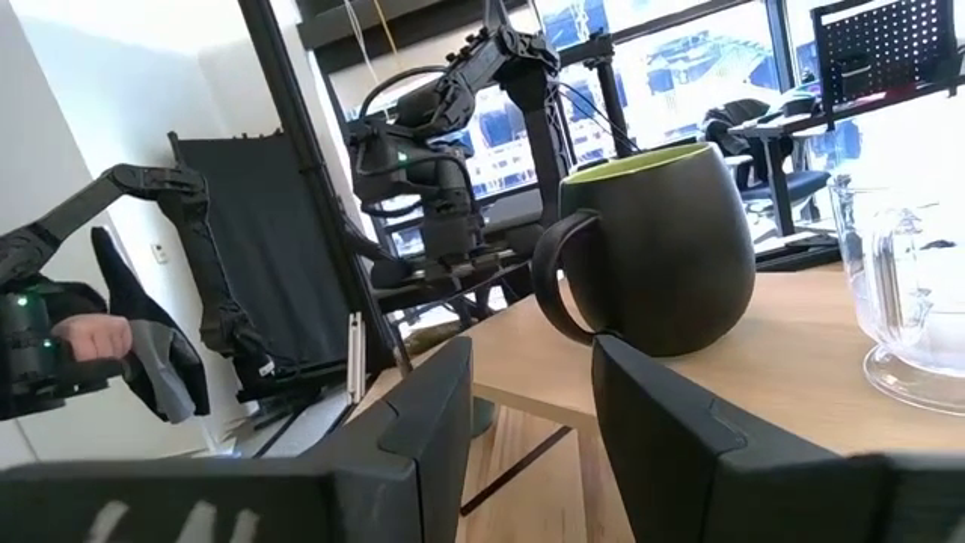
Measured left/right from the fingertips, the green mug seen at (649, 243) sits 65 millimetres right.
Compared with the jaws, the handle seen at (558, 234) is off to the right.
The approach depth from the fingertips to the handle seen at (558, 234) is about 138 millimetres.
